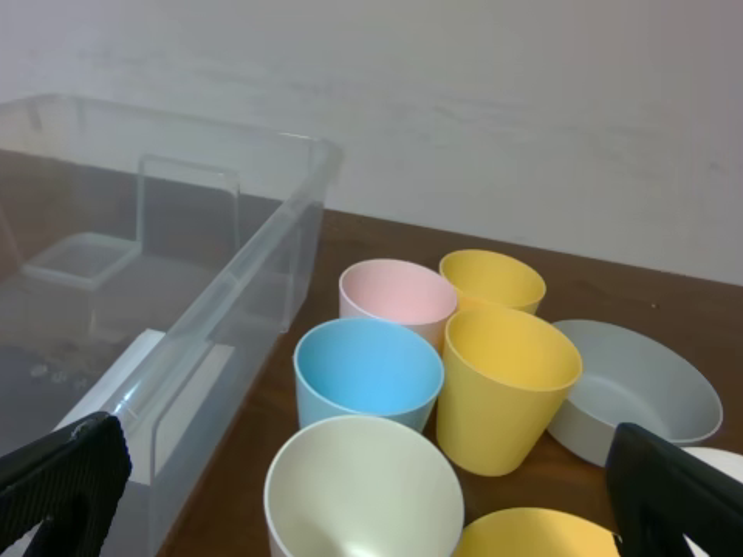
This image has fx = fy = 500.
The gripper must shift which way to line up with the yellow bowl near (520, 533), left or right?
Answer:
Right.
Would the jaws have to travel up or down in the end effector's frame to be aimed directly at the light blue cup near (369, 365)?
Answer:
Down.
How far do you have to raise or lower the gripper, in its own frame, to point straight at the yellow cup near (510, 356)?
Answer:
Down: 10.9 cm.
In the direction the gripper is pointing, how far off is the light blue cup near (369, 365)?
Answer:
Approx. 17.6 cm.
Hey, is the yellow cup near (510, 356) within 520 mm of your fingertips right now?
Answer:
Yes.
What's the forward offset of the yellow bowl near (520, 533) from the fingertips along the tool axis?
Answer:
Approx. 8.9 cm.
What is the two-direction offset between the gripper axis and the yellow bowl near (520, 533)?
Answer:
Right: 7.4 cm, down: 13.2 cm.
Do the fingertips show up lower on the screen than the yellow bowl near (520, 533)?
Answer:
No.
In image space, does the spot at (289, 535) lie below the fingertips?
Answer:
Yes.
